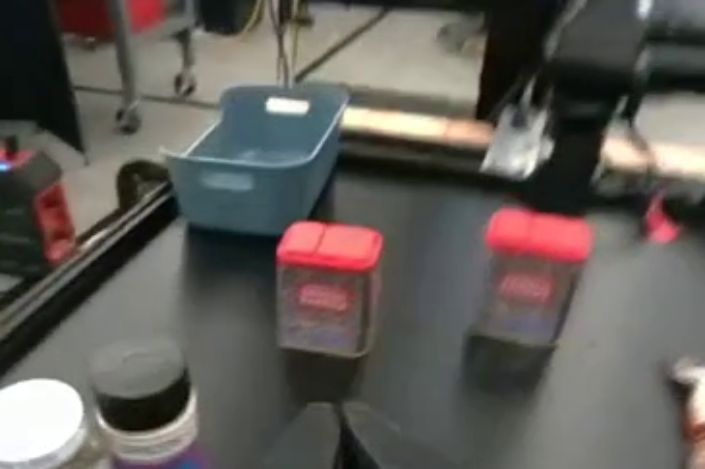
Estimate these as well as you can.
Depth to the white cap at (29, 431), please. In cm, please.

25.6

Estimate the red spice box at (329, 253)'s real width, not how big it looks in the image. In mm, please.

66

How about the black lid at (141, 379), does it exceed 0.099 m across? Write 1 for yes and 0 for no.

0

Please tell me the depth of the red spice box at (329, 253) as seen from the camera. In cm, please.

40.7

